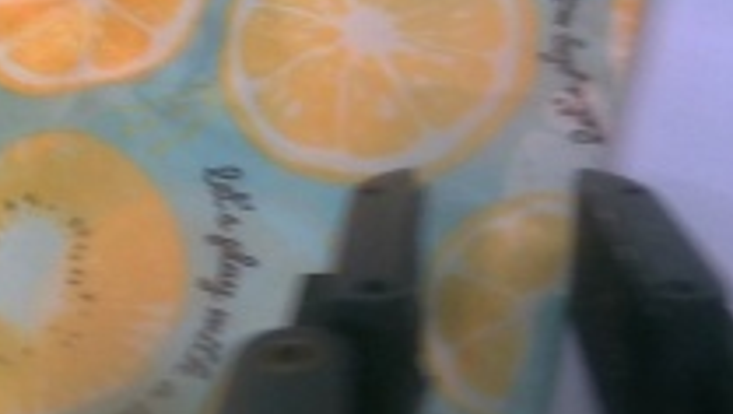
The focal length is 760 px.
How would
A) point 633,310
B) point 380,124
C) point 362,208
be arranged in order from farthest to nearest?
point 380,124 → point 362,208 → point 633,310

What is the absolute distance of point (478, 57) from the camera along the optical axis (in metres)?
0.12

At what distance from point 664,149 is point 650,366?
0.04 meters

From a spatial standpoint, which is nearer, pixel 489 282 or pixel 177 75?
pixel 489 282

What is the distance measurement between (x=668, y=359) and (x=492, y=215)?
0.134 ft

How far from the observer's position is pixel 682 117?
3.99 inches

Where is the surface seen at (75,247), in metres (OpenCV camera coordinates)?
(-0.045, 0.006, 0.123)

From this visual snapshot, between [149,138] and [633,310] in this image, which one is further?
[149,138]

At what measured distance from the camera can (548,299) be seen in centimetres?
9.9

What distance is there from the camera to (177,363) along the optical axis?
0.356 ft

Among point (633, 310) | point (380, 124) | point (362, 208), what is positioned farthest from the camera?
point (380, 124)

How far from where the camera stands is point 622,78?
109 mm

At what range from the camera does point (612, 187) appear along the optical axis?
0.295 ft

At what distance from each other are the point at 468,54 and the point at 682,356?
64mm

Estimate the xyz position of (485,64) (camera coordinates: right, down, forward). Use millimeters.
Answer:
(19, -22, 118)

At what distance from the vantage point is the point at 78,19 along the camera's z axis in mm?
139

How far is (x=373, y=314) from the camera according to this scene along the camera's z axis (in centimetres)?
7.7

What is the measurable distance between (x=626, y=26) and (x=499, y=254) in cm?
4.1

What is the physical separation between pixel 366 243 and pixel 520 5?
0.06 meters

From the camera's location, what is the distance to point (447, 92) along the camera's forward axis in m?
0.12

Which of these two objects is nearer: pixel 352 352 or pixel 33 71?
pixel 352 352

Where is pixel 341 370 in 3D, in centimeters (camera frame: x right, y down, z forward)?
(-0.2, 1.5, 7.2)
